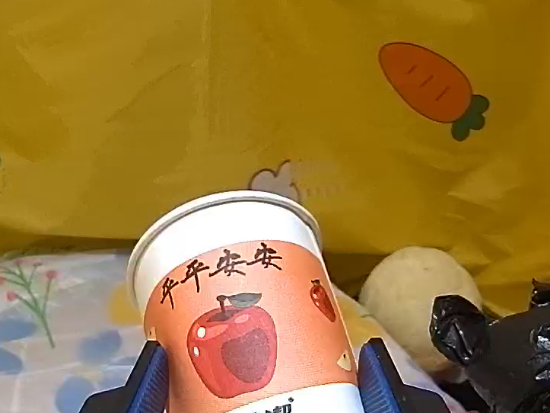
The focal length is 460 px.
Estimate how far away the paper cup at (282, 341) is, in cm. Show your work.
Physical size ≈ 4.8 cm
Opposite edges: (170, 377), (343, 323)
Size in the image = √((343 − 170)² + (377 − 323)²) = 181 px
Depth = focal length × physical size / size in the image = 460 × 4.8 / 181 = 12.2 cm
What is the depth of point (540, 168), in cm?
54.6
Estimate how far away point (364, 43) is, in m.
0.486
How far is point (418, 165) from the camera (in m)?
0.567
